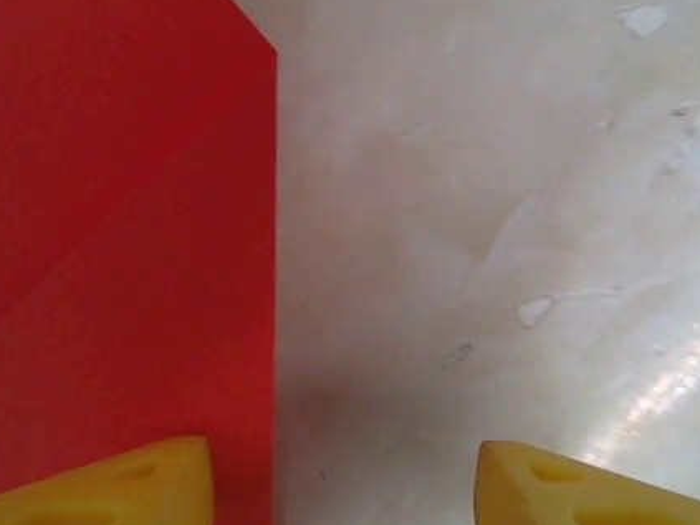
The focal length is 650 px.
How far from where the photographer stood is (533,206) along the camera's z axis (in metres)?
0.119

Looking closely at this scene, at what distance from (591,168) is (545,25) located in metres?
0.027

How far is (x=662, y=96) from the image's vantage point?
114 mm

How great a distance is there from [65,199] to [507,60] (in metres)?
0.089

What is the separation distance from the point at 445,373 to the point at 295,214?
0.135 feet

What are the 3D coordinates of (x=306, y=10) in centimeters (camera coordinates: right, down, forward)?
(-0.8, -4.8, 12.1)

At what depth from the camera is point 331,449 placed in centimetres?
12.7

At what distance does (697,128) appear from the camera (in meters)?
0.114

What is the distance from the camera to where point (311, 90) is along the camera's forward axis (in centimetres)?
12.2

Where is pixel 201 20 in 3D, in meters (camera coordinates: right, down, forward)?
(-0.028, -0.046, 0.122)

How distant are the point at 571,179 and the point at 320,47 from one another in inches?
2.07

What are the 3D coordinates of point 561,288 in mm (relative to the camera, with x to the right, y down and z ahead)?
(38, 5, 119)

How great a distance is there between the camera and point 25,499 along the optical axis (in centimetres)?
7.3

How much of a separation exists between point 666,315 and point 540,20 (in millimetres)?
57

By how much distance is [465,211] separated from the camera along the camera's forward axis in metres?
0.120

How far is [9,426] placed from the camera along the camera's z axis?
0.404ft

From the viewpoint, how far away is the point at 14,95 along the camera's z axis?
127 mm

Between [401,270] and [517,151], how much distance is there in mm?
30
